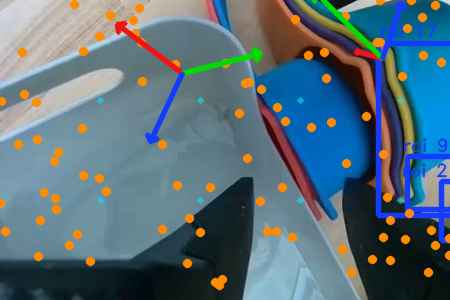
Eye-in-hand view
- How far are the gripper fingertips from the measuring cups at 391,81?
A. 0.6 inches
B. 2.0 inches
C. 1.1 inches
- B. 2.0 inches
